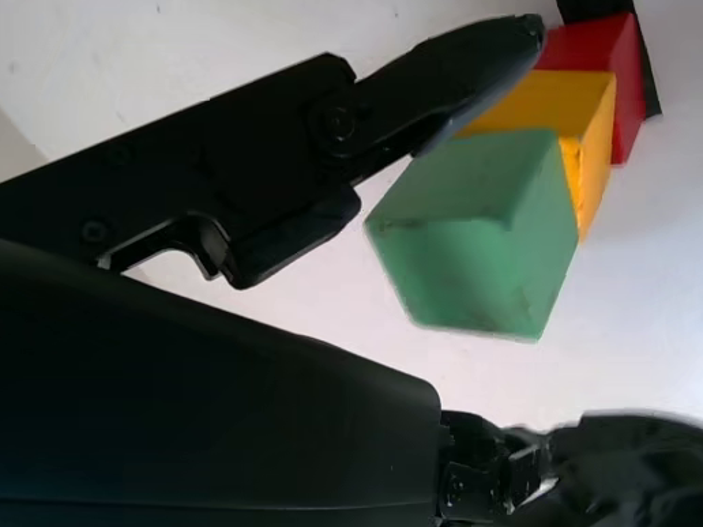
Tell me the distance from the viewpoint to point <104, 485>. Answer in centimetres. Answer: 5.3
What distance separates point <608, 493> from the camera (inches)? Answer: 8.0
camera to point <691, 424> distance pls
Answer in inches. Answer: 9.2
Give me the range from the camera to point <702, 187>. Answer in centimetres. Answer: 23.9
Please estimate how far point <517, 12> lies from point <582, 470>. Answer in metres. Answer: 0.202
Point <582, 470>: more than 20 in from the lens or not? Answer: no
